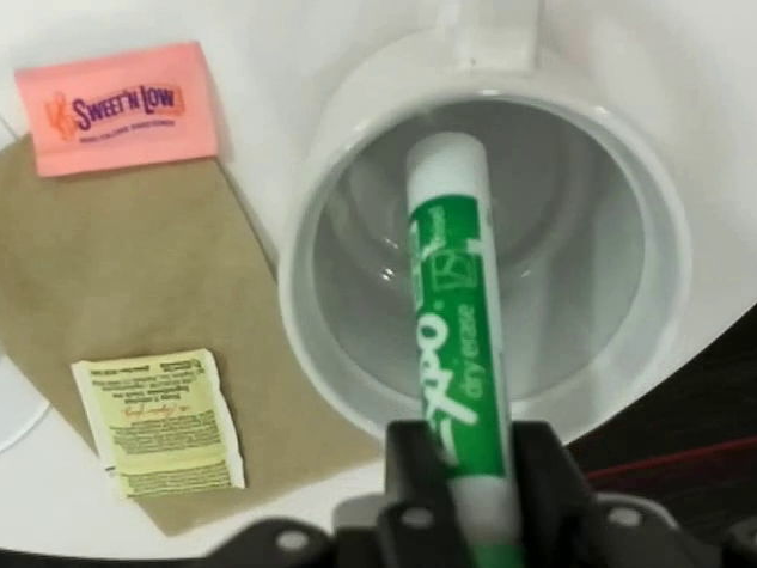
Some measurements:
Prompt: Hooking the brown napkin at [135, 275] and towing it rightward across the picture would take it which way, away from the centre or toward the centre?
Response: toward the centre

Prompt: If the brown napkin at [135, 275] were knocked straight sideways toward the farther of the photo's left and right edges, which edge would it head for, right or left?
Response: right

